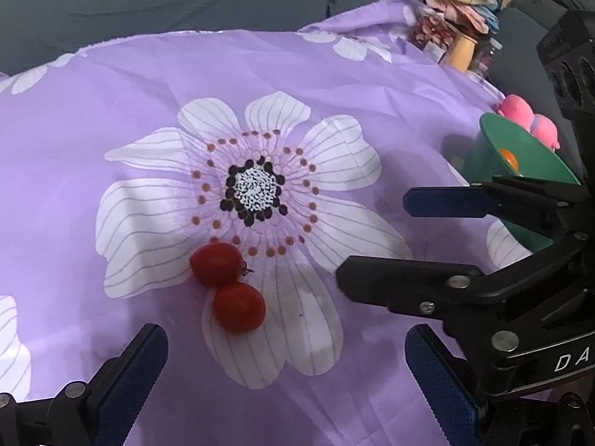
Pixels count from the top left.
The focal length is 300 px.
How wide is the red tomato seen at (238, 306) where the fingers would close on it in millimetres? 28 mm
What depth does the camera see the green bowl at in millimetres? 243 mm
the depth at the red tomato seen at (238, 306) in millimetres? 156 mm
